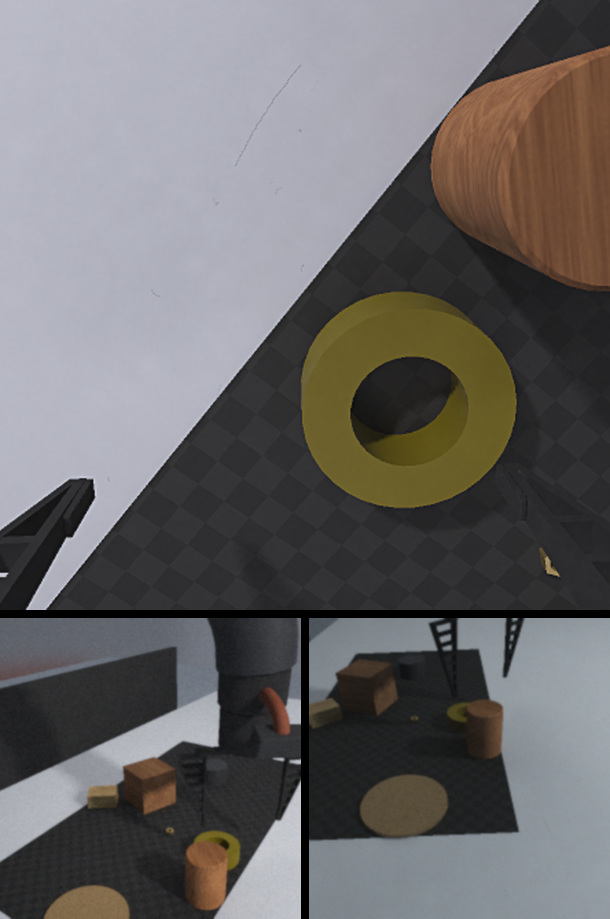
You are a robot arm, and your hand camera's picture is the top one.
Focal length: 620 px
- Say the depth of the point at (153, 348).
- 7.2 inches.
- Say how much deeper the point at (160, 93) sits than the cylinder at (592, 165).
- 2.1 inches.
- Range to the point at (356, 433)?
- 6.8 inches.
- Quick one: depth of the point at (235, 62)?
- 6.4 inches.
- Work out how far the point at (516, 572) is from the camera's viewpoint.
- 8.0 inches.
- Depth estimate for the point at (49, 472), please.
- 7.6 inches.
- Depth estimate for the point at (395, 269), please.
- 7.0 inches.
